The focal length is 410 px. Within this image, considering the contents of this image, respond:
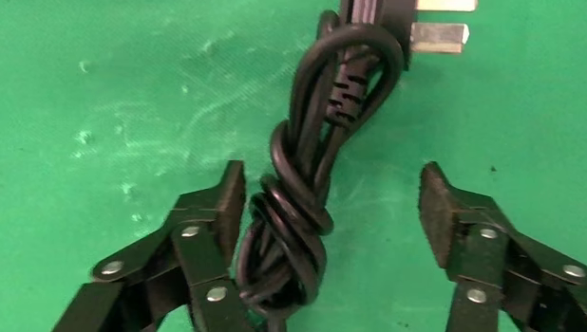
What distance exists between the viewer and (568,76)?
0.590ft

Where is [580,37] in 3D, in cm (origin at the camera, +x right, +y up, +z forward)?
(12.7, 5.7, 17.6)

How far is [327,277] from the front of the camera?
0.202 meters

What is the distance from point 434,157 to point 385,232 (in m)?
0.042

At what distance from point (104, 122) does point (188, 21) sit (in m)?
0.059

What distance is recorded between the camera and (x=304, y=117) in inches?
5.75

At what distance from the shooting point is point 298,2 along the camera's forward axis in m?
0.176

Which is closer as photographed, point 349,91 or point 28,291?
point 349,91

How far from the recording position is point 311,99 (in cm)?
14.3

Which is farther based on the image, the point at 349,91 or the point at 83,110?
the point at 83,110

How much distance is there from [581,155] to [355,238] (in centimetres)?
11.3

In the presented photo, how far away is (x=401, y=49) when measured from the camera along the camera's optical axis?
13.8 centimetres

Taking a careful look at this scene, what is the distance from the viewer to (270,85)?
0.602 ft

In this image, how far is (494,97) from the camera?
182mm

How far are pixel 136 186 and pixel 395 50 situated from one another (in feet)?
0.428

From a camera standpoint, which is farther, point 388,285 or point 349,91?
point 388,285

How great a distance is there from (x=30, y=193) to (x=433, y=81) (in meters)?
0.192

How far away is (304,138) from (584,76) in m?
0.135

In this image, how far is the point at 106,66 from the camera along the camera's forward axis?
18.2 centimetres

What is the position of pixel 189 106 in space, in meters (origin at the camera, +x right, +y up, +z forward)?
(-0.046, 0.026, 0.186)

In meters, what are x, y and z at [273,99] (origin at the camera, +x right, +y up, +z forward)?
(-0.009, 0.030, 0.185)
